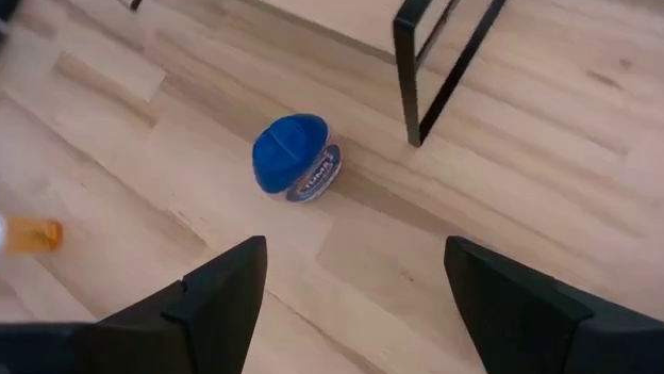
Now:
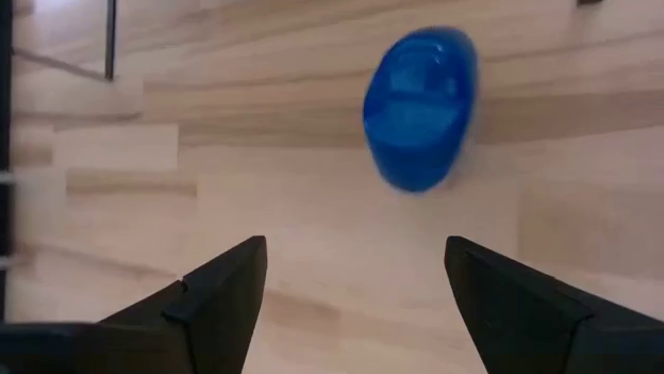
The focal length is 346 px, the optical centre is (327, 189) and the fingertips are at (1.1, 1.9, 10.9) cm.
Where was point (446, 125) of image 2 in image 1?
[289, 167]
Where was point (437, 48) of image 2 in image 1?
[301, 129]
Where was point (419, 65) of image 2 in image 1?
[288, 132]
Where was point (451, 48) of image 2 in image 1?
[307, 134]
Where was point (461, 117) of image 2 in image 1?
[296, 168]
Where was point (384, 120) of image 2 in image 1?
[262, 149]
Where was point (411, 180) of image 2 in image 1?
[268, 186]
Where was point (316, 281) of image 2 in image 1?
[202, 221]
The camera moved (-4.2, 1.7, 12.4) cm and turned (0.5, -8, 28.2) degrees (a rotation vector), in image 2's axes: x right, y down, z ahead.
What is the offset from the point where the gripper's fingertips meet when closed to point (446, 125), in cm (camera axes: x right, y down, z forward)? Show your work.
Match in image 1: (289, 167)
Lens distortion: small
Without the rotation = (289, 167) rotated by (-0.5, 8, -28.2) degrees = (330, 179)
Disparity in x = 330 - 446 = -116 px
Pixels from centre = 330 - 327 = 3 px
Depth = (focal length * move right - pixels from centre * move ahead) / disparity = (346 * (-4.2) - 3 * 12.4) / (-116) = (-1453.2 - 37.2) / (-116) = -1490.4 / (-116) = 12.8 cm
Right of the camera = (x - centre x) * depth / focal length = (446 - 327) * 12.8 / 346 = 4.4 cm
Down from the camera = (y - centre y) * depth / focal length = (125 - 189) * 12.8 / 346 = -2.4 cm
From the fingertips = (right, down, depth) - fingertips = (4.4, -2.4, 12.8) - (1.1, 1.9, 10.9) = (3.3, -4.3, 1.9) cm
Would closing now pinch that exact spot? no
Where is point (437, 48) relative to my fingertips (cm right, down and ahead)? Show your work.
Match in image 1: (301, 129)
Lens distortion: small
Without the rotation = (301, 129) rotated by (-0.5, 8, -28.2) degrees = (323, 140)
Disparity in x = 323 - 437 = -114 px
Pixels from centre = 323 - 327 = -4 px
Depth = (focal length * move right - pixels from centre * move ahead) / disparity = (346 * (-4.2) - (-4) * 12.4) / (-114) = (-1453.2 - (-49.6)) / (-114) = -1403.6 / (-114) = 12.3 cm
Right of the camera = (x - centre x) * depth / focal length = (437 - 327) * 12.3 / 346 = 3.9 cm
Down from the camera = (y - centre y) * depth / focal length = (48 - 189) * 12.3 / 346 = -5.0 cm
From the fingertips = (right, down, depth) - fingertips = (3.9, -5.0, 12.3) - (1.1, 1.9, 10.9) = (2.8, -6.9, 1.4) cm
Would closing now pinch that exact spot? no
